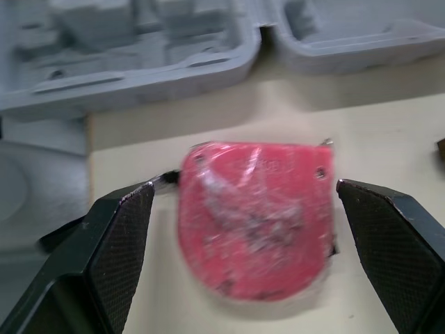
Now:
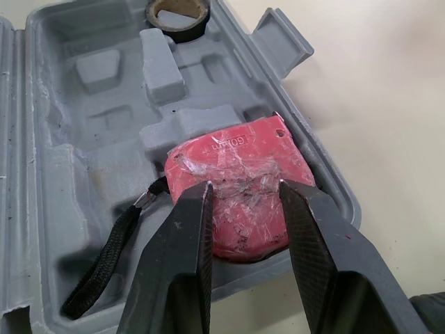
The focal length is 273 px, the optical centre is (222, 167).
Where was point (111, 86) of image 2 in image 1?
out of view
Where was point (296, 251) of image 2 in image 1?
on the gripper
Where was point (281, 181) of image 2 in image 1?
on the gripper
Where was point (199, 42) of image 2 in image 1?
out of view
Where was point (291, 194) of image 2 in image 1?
on the gripper
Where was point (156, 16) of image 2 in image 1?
out of view
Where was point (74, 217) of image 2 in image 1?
out of view
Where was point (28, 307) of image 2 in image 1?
[272, 26]
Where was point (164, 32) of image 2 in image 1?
out of view
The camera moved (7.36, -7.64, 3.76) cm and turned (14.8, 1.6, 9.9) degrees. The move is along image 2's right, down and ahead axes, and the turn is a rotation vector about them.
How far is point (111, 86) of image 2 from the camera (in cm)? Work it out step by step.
In image 1: out of view, so can't triangulate
Depth by eye ≈ 15.4 cm
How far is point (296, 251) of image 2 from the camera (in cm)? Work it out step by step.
In image 1: it moves with the camera, so can't triangulate
Depth by eye ≈ 8.2 cm
